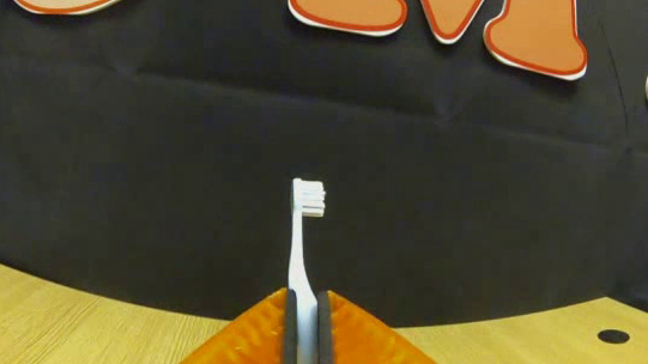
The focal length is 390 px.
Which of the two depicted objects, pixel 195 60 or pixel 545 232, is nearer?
pixel 195 60

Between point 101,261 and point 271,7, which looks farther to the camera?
point 101,261

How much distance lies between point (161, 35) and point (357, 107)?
0.732 feet

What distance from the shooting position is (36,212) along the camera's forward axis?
0.375 m

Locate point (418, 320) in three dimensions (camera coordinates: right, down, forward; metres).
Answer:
(0.128, 0.216, 0.480)

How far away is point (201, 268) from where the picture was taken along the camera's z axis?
41.6cm

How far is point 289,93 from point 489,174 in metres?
0.257

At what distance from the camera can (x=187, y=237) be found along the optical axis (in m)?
0.403

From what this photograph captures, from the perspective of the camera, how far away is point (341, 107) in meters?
0.384

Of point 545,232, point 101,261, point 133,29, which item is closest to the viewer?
point 133,29

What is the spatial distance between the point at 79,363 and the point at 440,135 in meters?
0.476

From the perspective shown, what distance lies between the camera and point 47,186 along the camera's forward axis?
14.46 inches

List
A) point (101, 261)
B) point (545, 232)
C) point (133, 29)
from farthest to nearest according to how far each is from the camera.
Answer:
point (545, 232)
point (101, 261)
point (133, 29)

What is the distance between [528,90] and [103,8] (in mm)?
507

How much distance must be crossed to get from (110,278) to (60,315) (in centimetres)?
9.1

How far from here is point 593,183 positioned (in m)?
0.463

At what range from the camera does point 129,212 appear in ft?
1.271

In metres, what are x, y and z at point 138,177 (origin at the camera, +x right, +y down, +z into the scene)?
(-0.198, 0.001, 0.378)

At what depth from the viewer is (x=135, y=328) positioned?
0.388 meters

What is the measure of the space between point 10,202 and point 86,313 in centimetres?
18.5

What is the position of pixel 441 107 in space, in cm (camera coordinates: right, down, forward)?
(13.0, -8.9, 39.8)

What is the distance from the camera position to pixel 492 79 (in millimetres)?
398

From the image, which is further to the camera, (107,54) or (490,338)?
(490,338)
